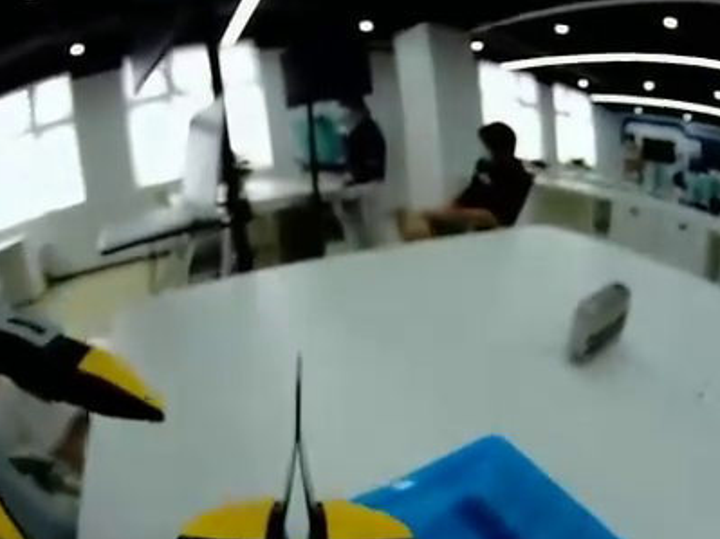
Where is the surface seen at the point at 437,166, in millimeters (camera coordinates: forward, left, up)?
(3732, -803, 1041)

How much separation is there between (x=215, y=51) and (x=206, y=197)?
14.99 inches

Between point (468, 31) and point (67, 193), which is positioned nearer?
point (67, 193)

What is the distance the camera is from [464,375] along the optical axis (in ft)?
1.22

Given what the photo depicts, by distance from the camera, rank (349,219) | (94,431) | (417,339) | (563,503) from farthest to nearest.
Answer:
(349,219) → (417,339) → (94,431) → (563,503)

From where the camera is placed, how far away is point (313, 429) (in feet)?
0.97

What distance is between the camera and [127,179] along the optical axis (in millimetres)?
3366

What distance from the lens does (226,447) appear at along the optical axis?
0.27 meters

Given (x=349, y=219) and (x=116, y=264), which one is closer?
(x=349, y=219)

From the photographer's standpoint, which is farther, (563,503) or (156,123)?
(156,123)

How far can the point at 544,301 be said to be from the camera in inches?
21.43

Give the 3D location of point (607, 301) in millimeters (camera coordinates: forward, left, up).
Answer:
(375, -288, -27)

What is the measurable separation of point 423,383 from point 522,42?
5.11 meters

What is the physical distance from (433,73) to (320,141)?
7.398ft

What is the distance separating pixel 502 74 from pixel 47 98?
5637 millimetres

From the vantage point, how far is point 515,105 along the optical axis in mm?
4854

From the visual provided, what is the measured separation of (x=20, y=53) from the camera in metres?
2.16

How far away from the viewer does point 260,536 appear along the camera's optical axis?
0.07 metres

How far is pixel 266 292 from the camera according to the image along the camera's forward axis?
614mm

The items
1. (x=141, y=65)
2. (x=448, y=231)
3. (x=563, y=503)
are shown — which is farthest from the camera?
(x=448, y=231)

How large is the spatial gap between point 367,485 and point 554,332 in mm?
333

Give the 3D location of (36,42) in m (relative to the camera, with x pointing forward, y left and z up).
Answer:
(2.153, 2.849, 2.343)

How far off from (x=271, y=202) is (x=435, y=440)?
1.83 metres
